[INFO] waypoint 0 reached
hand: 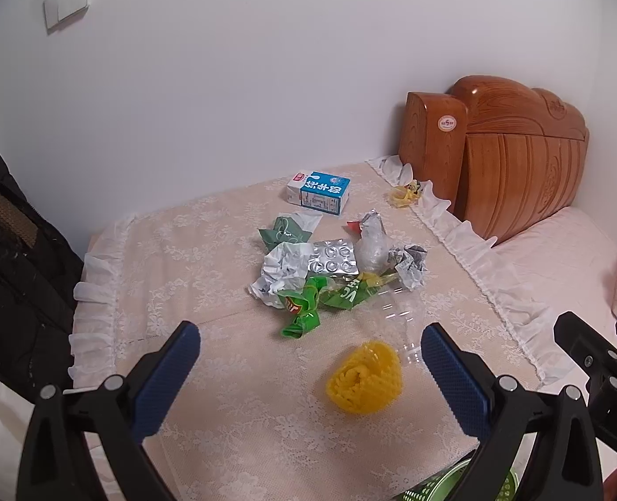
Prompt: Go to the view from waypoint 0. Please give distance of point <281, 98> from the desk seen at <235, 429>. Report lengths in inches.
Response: 21.0in

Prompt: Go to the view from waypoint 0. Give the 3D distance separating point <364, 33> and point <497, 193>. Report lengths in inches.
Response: 21.7in

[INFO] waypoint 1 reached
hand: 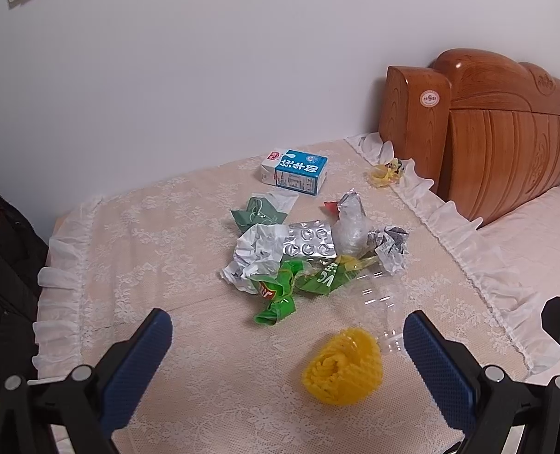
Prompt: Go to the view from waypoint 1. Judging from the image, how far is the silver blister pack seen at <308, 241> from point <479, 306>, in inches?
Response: 10.4in

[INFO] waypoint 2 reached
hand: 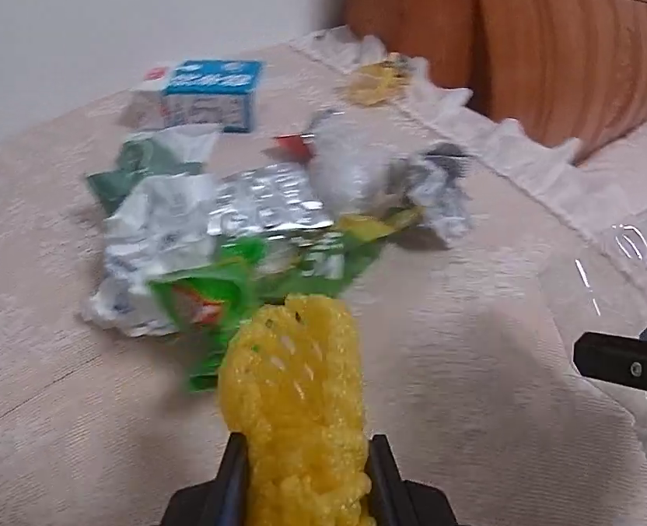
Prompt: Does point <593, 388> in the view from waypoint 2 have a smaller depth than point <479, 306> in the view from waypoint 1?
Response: Yes

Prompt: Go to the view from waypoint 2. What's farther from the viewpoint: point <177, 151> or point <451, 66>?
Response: Point <451, 66>

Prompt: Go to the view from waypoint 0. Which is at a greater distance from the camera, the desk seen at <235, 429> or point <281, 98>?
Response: Point <281, 98>

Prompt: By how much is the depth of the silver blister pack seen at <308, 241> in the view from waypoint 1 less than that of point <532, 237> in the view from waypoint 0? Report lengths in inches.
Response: 19.4in

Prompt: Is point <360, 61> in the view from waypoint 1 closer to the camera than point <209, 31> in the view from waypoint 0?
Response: No

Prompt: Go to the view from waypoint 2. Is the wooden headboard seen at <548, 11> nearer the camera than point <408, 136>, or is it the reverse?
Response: Point <408, 136>

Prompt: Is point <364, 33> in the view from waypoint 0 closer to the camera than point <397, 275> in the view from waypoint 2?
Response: No

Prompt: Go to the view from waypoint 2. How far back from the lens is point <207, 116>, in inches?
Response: 15.2in

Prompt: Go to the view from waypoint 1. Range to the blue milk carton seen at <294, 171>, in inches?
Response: 18.5in

